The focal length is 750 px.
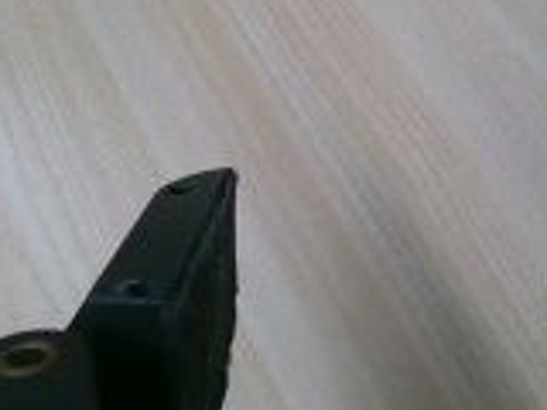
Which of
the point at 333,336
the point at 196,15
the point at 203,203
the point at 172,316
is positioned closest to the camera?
the point at 172,316

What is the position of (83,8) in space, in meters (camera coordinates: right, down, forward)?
(-0.046, -0.049, 0.185)

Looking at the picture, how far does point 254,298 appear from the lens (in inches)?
6.21

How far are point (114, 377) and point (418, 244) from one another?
0.093 metres

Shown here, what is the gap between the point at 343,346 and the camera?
0.152 meters

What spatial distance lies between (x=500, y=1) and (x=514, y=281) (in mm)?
64

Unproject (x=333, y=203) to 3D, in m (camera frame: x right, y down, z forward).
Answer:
(0.013, 0.000, 0.160)

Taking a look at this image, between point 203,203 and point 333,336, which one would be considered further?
point 333,336

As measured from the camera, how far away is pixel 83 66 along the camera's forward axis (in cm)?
18.0

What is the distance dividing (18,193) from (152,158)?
32 millimetres

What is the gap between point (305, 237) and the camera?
6.26 inches

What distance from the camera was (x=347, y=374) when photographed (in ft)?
0.492

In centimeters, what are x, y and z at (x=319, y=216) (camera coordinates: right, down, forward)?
(1.0, 0.2, 16.0)

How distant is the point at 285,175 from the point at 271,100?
0.018 metres

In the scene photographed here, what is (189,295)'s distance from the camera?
7.7 cm

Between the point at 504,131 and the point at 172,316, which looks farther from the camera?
the point at 504,131

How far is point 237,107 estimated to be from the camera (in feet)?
0.557

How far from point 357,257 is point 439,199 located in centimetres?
2.1

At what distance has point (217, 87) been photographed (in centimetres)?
17.2

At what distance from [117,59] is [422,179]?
0.078 m

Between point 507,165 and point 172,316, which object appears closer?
point 172,316

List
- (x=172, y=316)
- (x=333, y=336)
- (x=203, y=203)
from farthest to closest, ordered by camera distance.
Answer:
(x=333, y=336), (x=203, y=203), (x=172, y=316)

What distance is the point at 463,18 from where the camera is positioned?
6.51 inches
